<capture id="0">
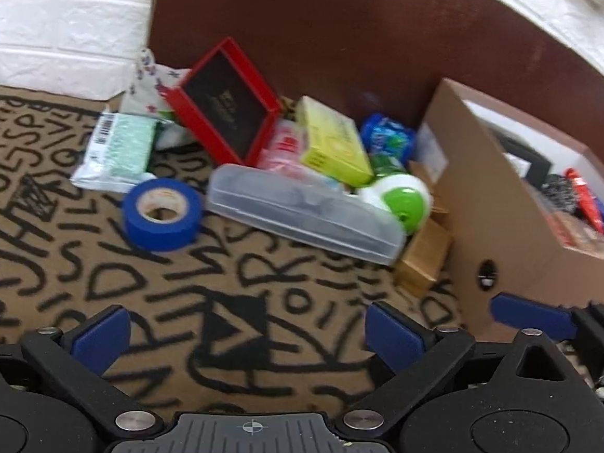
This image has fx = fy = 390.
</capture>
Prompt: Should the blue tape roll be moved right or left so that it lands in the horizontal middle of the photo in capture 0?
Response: right

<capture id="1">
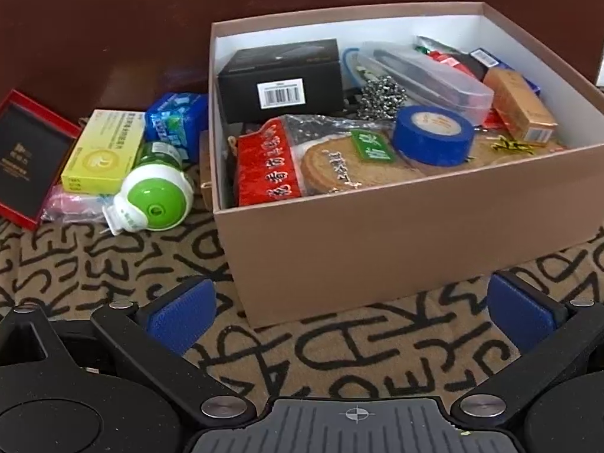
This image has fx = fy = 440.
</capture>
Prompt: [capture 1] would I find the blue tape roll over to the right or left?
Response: right

